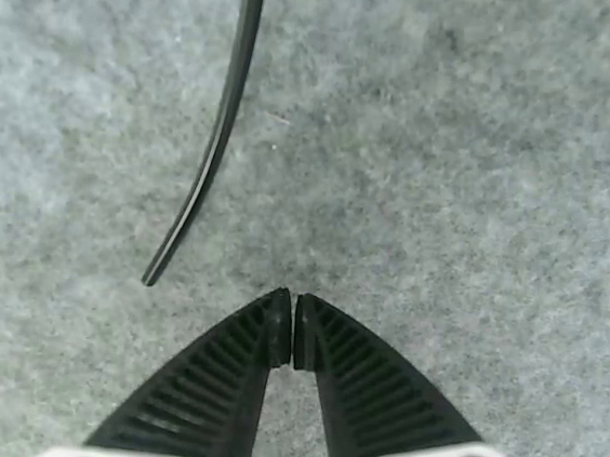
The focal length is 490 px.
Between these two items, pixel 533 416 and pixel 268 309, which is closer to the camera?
pixel 268 309

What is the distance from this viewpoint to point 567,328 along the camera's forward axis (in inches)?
5.21

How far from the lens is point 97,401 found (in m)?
0.142

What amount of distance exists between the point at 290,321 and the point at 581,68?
0.091 meters

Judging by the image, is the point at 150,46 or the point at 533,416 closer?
the point at 150,46

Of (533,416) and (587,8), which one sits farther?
(533,416)

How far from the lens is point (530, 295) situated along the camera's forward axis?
5.09 inches

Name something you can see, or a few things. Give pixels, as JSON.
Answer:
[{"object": "black cable", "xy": [219, 131]}]

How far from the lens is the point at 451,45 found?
0.110m

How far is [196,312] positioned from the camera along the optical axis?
132mm

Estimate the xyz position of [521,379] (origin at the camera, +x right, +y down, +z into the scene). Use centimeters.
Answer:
(6.2, 4.4, 13.8)

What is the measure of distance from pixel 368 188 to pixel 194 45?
0.052m

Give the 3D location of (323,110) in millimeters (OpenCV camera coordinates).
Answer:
(5, -28, 115)

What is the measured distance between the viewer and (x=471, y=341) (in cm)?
13.4

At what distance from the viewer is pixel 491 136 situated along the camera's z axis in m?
0.116

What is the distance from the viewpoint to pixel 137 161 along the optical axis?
0.120 m

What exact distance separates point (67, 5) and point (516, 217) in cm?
11.6

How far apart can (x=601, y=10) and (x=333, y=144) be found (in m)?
0.068
